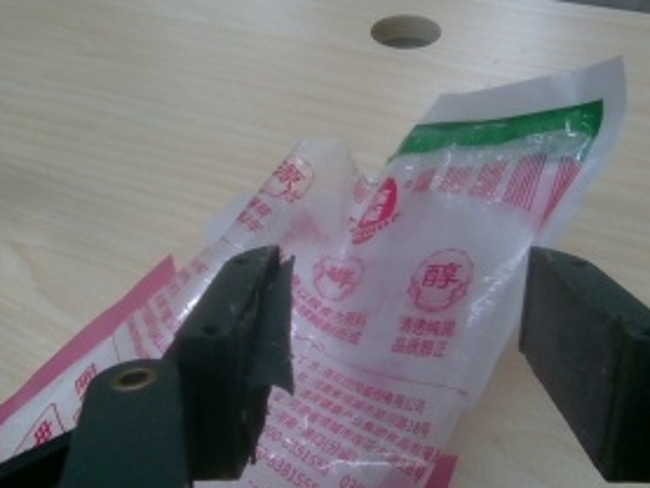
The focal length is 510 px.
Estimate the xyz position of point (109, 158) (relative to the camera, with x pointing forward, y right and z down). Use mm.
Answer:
(293, -120, -48)

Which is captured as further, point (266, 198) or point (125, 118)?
point (125, 118)

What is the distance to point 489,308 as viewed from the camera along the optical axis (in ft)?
0.42

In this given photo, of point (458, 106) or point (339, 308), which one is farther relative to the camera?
point (458, 106)

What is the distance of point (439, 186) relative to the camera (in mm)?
168

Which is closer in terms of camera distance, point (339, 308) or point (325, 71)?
point (339, 308)

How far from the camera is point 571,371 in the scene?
0.266ft

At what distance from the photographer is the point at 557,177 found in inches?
5.54

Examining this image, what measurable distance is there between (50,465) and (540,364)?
0.08 metres

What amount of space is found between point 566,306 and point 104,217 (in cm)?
23.5

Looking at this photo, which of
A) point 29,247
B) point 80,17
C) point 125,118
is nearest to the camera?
point 29,247

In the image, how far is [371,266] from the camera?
0.542 ft

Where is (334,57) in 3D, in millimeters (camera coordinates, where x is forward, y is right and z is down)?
(346, 7, -126)

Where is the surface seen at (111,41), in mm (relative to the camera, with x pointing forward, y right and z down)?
(387, -157, -150)

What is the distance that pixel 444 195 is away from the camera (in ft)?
0.54

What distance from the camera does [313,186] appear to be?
0.17 meters

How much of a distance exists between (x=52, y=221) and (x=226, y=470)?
230mm

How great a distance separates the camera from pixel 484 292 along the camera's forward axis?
131 mm

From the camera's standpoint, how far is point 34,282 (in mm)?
237

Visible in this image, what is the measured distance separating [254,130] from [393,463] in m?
0.23

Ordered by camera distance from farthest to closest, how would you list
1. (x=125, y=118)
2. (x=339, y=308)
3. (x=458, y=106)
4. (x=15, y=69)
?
1. (x=15, y=69)
2. (x=125, y=118)
3. (x=458, y=106)
4. (x=339, y=308)

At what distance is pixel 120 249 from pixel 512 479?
0.19 m

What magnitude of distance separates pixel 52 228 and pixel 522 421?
0.23 metres
